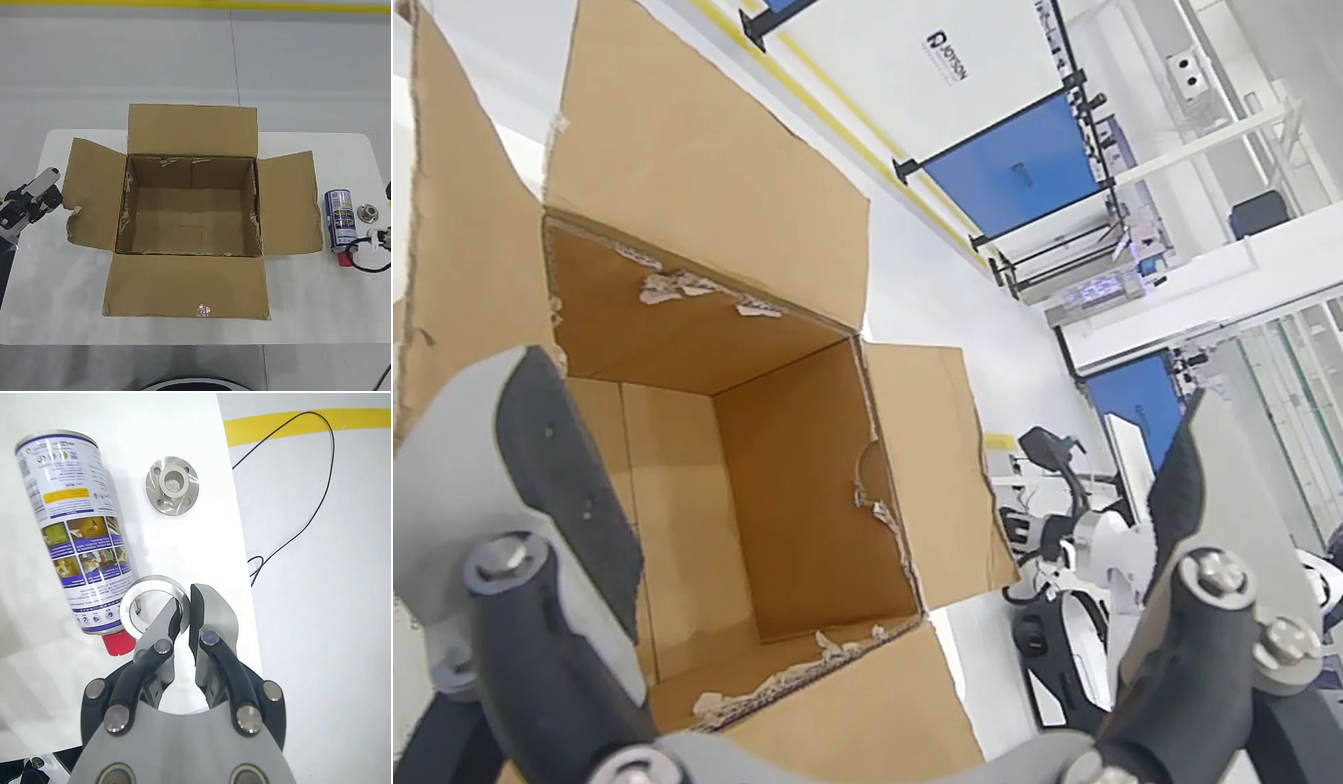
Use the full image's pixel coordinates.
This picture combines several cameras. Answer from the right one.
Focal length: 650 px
Prompt: How far into the scene is the spot at column 909, row 593, counting from the camera in millimeters?
Response: about 503 mm

Prompt: Please tell me the depth of the open cardboard box at column 756, row 493 as seen from the camera. Report lengths in millimeters.
Response: about 577 mm

Prompt: the camera and the spot at column 625, row 105 more than 730 mm apart?
Response: no

Prompt: The spot at column 711, row 131 — depth in millimeters?
Response: about 380 mm

Prompt: Say the depth of the spot at column 1321, row 27. Report lengths in millimeters.
Response: about 6174 mm

Prompt: What's the distance to the spot at column 1265, row 41 from the camera position in millimeters?
Response: about 6417 mm

Prompt: From where this photo was taken, how far away is the spot at column 623, row 343 in millimeters?
Response: about 440 mm

